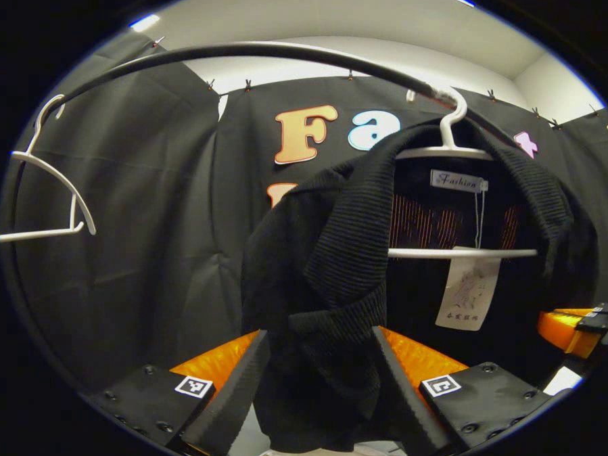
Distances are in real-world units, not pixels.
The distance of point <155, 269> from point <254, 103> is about 109.7 cm.
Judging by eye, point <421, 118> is 78.2 cm from the camera.
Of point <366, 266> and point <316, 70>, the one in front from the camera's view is point <366, 266>.
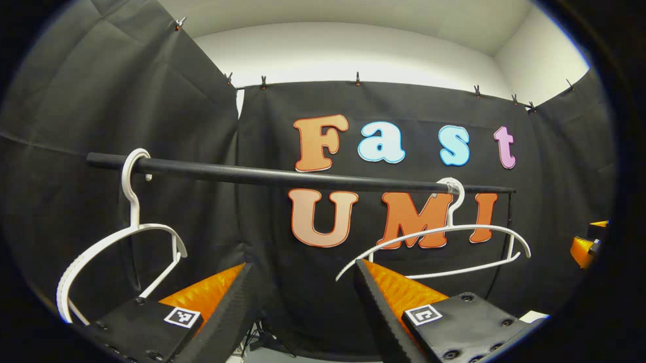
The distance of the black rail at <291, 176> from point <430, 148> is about 99.3 cm.
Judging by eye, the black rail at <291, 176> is 23.9 cm from the camera.
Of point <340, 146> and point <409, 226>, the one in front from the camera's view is point <409, 226>.
